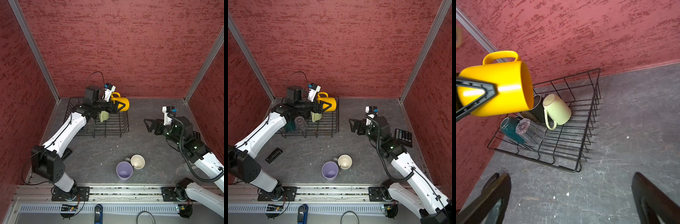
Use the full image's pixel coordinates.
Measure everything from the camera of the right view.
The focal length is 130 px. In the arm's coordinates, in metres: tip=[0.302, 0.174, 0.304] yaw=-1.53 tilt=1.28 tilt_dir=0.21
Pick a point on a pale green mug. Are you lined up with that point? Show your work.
Pale green mug: pixel (557, 110)
Where the gripper would land if it went straight down: (636, 220)
Offset right in the image ≈ -0.159 m
Offset up in the image ≈ 0.296 m
Image right, in the arm's axes = (cos(yaw), sin(yaw)) = (cos(-1.53), sin(-1.53)) = (0.041, -0.999)
Image up, in the arm's axes = (-sin(yaw), cos(yaw)) = (0.999, 0.041)
Move = offset right × image right + offset up × image up = -0.159 × (0.041, -0.999) + 0.296 × (0.999, 0.041) = (0.289, 0.171) m
Target = tip + move = (0.302, 0.174) + (0.289, 0.171) = (0.591, 0.345) m
Length of the move = √(0.289² + 0.171²) = 0.336 m
Lined up (within 0.02 m)? 0.336 ≥ 0.02, so no
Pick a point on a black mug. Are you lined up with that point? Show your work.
Black mug: pixel (538, 110)
Where the gripper would land if it went straight down: (636, 220)
Offset right in the image ≈ -0.247 m
Offset up in the image ≈ 0.323 m
Image right, in the arm's axes = (cos(yaw), sin(yaw)) = (cos(-1.53), sin(-1.53)) = (0.041, -0.999)
Image up, in the arm's axes = (-sin(yaw), cos(yaw)) = (0.999, 0.041)
Move = offset right × image right + offset up × image up = -0.247 × (0.041, -0.999) + 0.323 × (0.999, 0.041) = (0.313, 0.260) m
Target = tip + move = (0.302, 0.174) + (0.313, 0.260) = (0.615, 0.434) m
Length of the move = √(0.313² + 0.260²) = 0.407 m
Lined up (within 0.02 m)? 0.407 ≥ 0.02, so no
